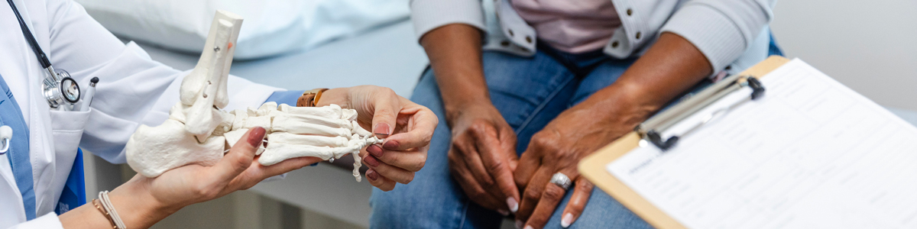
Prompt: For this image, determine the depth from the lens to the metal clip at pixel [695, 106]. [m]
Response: ~0.54 m

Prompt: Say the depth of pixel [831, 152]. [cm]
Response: ~53 cm

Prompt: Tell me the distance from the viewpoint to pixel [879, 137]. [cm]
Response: ~54 cm

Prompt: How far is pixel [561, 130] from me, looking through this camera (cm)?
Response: ~78 cm

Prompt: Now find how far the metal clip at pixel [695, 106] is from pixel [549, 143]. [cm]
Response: ~25 cm

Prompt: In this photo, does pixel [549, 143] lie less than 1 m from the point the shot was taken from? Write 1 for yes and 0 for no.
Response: 1

